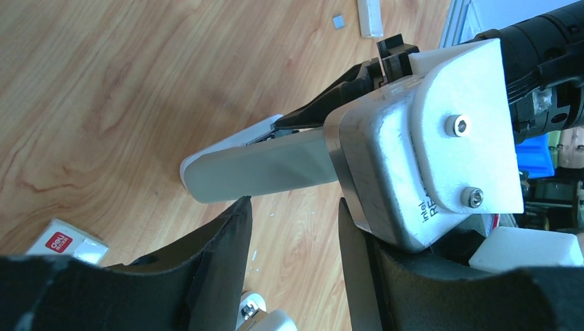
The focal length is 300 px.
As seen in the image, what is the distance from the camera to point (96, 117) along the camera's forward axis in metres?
0.173

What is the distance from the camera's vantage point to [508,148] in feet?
0.260

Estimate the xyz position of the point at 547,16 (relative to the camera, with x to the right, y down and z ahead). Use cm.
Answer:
(11.2, -6.8, 13.3)

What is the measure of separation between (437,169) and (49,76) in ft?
0.635

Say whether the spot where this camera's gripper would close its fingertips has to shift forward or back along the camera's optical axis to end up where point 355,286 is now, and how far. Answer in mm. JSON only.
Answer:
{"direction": "back", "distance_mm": 39}

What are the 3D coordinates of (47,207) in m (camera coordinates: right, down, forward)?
(-0.135, 0.021, 0.158)

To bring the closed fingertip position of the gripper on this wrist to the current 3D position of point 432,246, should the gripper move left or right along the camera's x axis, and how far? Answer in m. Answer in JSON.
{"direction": "right", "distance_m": 0.039}

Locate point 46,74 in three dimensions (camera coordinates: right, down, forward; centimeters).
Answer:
(-13.3, -5.0, 15.6)

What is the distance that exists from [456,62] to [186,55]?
18.9 centimetres

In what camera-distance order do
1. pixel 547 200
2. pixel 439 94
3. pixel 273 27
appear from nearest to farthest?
pixel 439 94
pixel 273 27
pixel 547 200

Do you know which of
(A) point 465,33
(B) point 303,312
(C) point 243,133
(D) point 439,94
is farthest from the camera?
(A) point 465,33

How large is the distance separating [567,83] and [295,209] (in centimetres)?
21.4

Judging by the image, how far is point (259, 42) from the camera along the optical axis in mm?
253

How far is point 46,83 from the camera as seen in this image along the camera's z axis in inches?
6.16

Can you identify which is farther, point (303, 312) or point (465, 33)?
point (465, 33)

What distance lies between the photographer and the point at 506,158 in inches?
3.12

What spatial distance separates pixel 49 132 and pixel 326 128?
0.521 feet

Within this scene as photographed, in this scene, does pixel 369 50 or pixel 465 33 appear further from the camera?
pixel 465 33

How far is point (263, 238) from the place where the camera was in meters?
0.262

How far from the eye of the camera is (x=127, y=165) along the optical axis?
185 millimetres

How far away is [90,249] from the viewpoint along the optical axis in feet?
0.515

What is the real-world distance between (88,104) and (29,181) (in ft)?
0.166

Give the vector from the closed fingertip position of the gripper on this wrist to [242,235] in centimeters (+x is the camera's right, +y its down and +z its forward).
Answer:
(-2.1, 1.0, -2.9)

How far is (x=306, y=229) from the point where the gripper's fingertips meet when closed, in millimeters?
157

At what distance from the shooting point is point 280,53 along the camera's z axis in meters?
0.270

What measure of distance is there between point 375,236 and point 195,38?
0.194 m

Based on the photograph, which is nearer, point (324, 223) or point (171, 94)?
point (171, 94)
